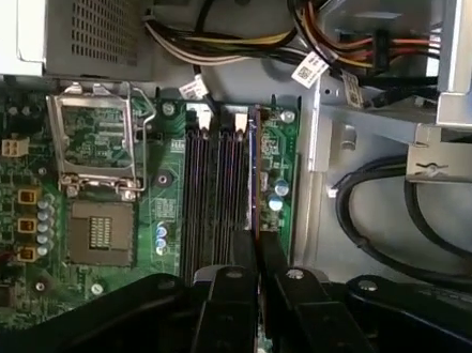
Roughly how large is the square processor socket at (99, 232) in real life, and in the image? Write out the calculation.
True span: about 4.1 cm
Edge pixels: (69, 232), (134, 234)
Span in the image = sqrt((134 - 69)^2 + (234 - 232)^2) = 65 px
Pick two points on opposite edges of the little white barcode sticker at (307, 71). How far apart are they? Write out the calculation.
True span: about 1.8 cm
Edge pixels: (299, 82), (320, 57)
Span in the image = sqrt((320 - 299)^2 + (82 - 57)^2) = 33 px
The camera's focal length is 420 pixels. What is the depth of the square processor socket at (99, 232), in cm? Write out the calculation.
Depth = focal length * true span / span in the image = 420 * 4.1 / 65 = 26.5 cm
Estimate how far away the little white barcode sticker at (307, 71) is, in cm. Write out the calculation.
Depth = focal length * true span / span in the image = 420 * 1.8 / 33 = 22.9 cm
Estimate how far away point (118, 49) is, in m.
0.188
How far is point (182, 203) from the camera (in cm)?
25.8
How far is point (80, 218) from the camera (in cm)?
26.3
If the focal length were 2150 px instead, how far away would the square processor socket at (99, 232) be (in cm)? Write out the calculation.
Depth = focal length * true span / span in the image = 2150 * 4.1 / 65 = 135.6 cm
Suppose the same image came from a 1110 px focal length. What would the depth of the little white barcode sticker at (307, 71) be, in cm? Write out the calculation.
Depth = focal length * true span / span in the image = 1110 * 1.8 / 33 = 60.5 cm
